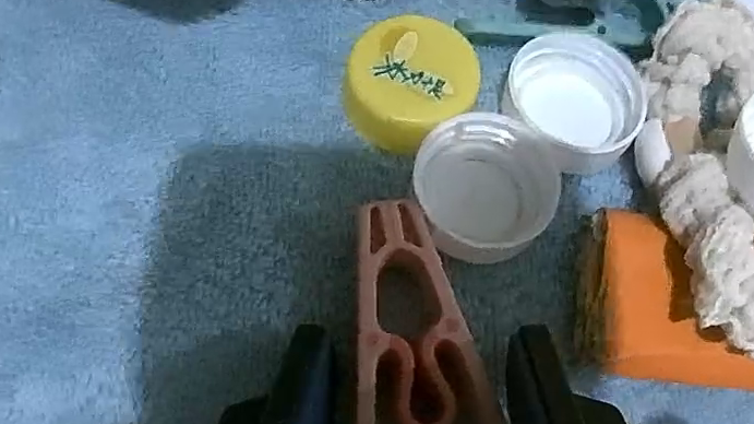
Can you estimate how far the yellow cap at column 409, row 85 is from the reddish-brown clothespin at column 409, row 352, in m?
Approximately 0.06 m.
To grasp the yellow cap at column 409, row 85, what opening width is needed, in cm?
Approximately 3 cm.
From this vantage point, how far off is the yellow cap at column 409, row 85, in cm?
Approximately 14 cm.
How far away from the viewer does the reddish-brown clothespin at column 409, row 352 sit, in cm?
Approximately 12 cm.
